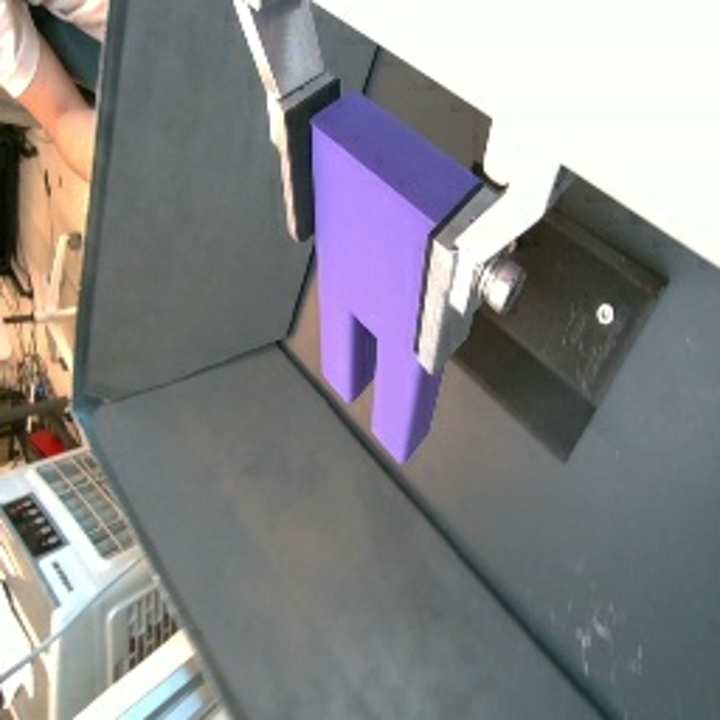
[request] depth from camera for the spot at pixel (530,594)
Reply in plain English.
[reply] Roughly 14.1 inches.
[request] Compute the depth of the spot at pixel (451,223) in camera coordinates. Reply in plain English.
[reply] It's about 4.3 inches away.
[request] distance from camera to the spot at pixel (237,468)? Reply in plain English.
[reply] 17.7 inches or so.
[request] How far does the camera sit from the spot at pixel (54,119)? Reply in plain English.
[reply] I'd say 27.6 inches.
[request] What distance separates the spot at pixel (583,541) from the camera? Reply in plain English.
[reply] Close to 13.0 inches.
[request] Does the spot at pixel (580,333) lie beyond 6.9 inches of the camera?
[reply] yes
